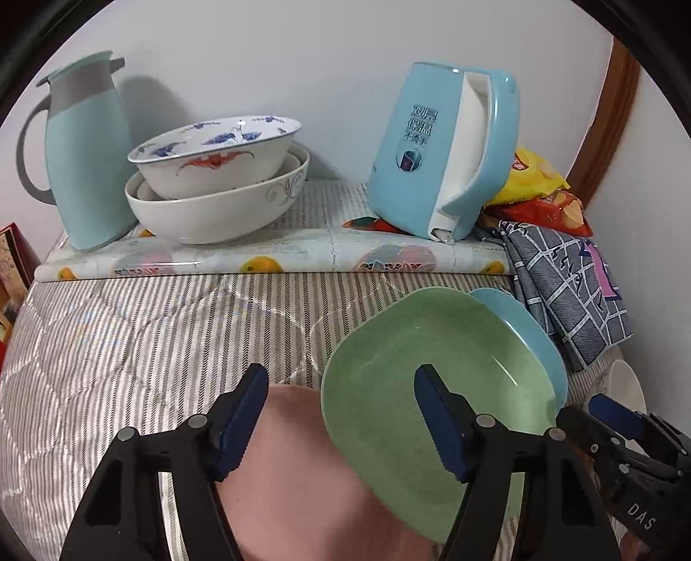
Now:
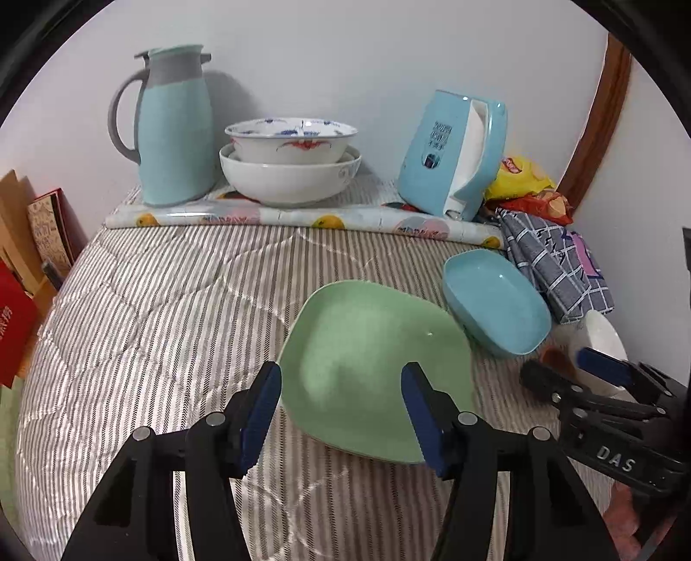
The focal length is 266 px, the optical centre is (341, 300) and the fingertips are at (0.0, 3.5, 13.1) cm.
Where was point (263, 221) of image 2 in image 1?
[179, 271]
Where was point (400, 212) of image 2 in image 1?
[366, 239]
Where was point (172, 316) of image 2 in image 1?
[86, 410]
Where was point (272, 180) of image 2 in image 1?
[181, 217]
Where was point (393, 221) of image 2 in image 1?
[353, 256]
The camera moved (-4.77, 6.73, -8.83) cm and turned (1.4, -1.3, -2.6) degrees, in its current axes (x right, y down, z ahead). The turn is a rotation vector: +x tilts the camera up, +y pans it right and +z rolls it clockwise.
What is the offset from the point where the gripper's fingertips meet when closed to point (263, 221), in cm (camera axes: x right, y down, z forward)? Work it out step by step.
In image 1: (179, 271)
Lens distortion: too large to triangulate
Depth by eye ≈ 30.0 cm
Right of the camera ≈ -9.3 cm
Down from the camera ≈ -9.4 cm
Offset = (right, down, depth) − fingertips = (-9.3, -9.4, 30.0) − (0.0, 3.5, 13.1) = (-9.3, -12.9, 16.9) cm
Between the fingers? no
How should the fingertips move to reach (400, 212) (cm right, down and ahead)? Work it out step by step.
In image 1: (366, 239)
Lens distortion: too large to triangulate
Depth by eye ≈ 32.7 cm
Right of the camera ≈ 7.8 cm
Down from the camera ≈ -11.4 cm
Offset = (right, down, depth) − fingertips = (7.8, -11.4, 32.7) − (0.0, 3.5, 13.1) = (7.8, -14.9, 19.6) cm
Between the fingers? no
